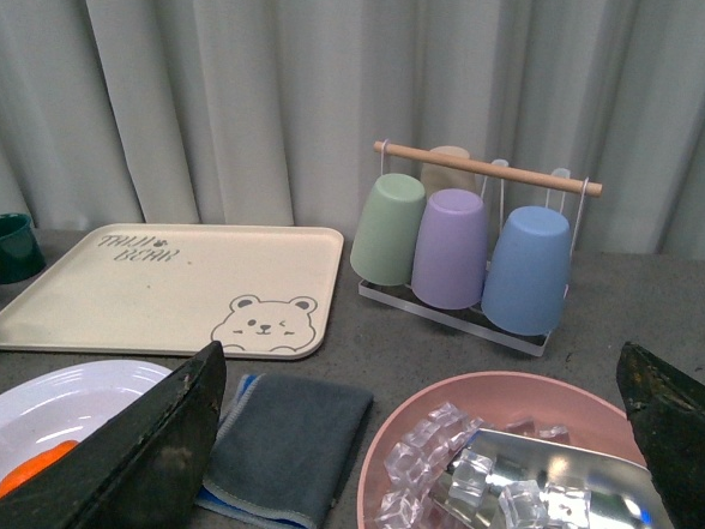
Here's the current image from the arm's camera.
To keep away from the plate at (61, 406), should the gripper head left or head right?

right

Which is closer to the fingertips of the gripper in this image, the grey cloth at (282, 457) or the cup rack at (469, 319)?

grey cloth

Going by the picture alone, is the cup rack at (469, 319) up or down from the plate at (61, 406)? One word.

up

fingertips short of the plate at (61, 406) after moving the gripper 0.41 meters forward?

No

